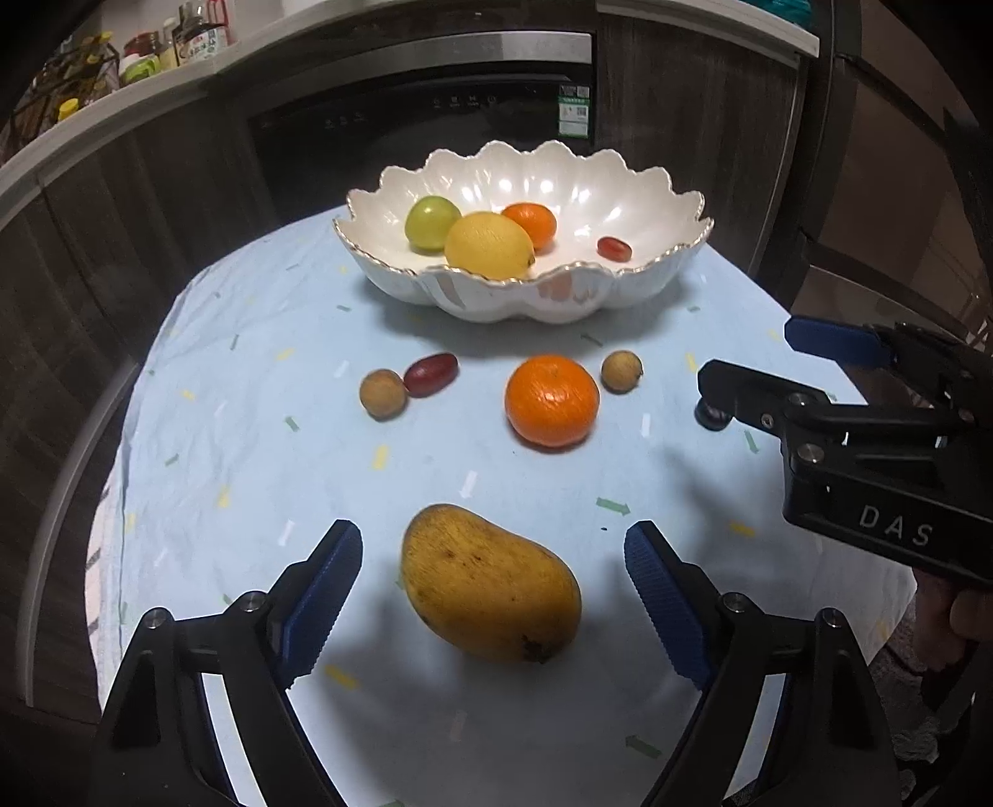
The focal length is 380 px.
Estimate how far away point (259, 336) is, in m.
0.259
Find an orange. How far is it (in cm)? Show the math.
Pixel: (553, 399)
Endpoints: (507, 386), (596, 415)
Span in the image = √((596 − 507)² + (415 − 386)²) = 94 px
True span ≈ 4.3 cm
Depth = focal length × true span / span in the image = 380 × 4.3 / 94 = 17.4 cm
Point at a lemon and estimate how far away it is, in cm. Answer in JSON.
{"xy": [488, 244], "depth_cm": 22.5}
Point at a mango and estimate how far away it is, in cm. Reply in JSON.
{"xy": [484, 586], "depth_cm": 11.7}
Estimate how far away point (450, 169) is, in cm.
32.5
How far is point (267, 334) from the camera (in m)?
0.259
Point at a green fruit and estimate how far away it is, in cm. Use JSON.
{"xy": [429, 222], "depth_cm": 26.9}
